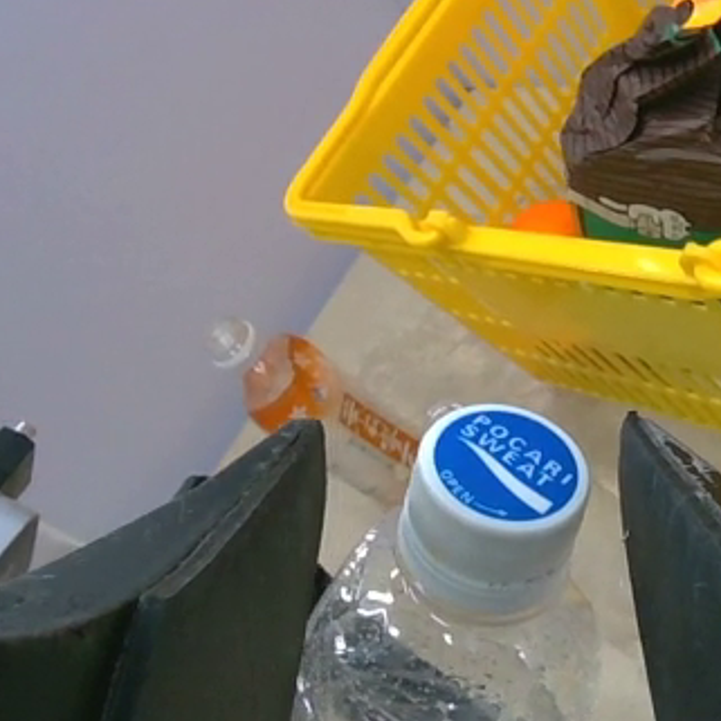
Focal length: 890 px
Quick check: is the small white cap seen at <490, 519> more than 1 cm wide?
yep
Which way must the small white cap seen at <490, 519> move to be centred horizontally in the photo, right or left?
left
